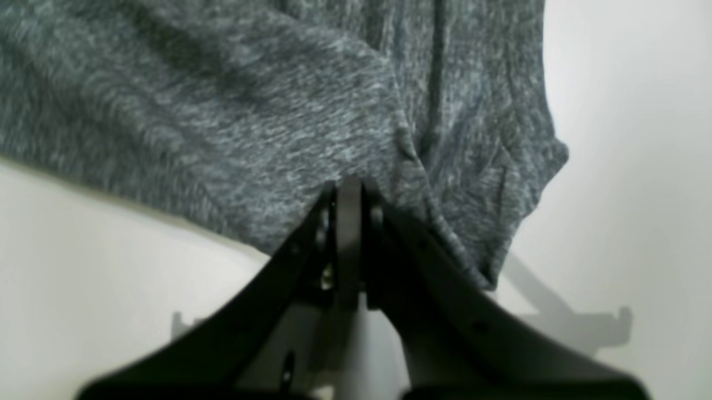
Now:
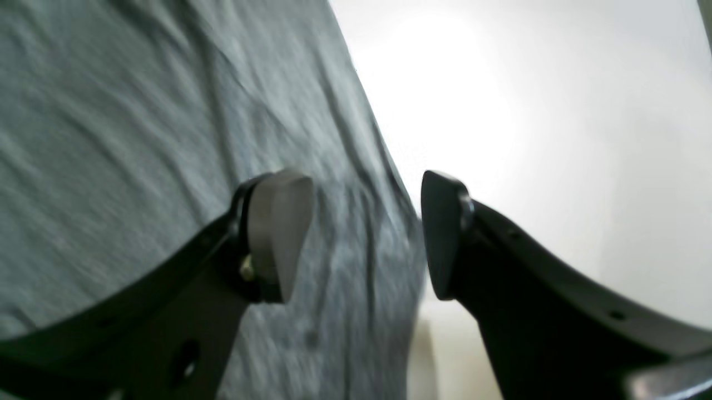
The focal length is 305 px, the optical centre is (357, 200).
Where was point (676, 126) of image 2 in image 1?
out of view
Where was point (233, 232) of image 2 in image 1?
on the gripper
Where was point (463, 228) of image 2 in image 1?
on the gripper
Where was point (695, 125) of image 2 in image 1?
out of view
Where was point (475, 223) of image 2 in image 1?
on the gripper
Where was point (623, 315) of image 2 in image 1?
on the gripper
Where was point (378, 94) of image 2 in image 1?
out of view
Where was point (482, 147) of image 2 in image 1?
out of view
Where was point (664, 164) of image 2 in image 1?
out of view
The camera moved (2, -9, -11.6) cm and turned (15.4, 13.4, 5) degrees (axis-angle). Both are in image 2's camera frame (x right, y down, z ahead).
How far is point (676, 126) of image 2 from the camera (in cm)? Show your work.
Same point in image 1: out of view, so can't triangulate
Estimated depth ≈ 33.1 cm
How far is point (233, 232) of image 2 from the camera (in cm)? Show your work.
Same point in image 1: it moves with the camera, so can't triangulate
Estimated depth ≈ 8.1 cm
